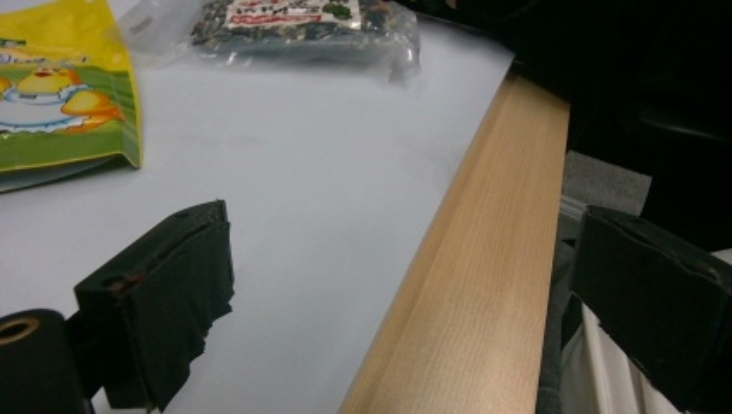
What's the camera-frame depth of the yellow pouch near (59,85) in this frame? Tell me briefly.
Looks like 22 cm.
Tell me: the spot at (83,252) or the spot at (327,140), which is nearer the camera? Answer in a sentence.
The spot at (83,252) is in front.
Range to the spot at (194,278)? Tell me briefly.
About 8 cm.
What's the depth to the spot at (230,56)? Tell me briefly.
About 32 cm.
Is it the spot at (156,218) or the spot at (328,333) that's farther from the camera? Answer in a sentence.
The spot at (156,218) is deeper.
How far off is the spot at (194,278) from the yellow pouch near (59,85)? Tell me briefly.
Straight line: 22 cm.
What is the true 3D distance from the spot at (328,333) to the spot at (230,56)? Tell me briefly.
Somewhere around 26 cm.
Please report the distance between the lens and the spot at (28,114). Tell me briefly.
Close to 19 cm.
